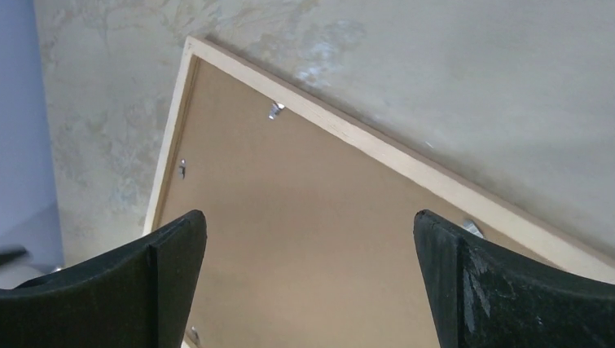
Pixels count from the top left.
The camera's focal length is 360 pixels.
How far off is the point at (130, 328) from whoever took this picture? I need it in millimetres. Approximately 88 millimetres.
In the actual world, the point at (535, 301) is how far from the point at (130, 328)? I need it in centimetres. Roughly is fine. About 9 centimetres apart.
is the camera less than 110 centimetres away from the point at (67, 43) yep
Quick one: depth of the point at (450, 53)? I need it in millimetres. Roughly 232 millimetres.
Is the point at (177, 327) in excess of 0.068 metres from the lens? yep
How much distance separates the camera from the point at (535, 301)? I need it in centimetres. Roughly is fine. The depth is 7 centimetres.
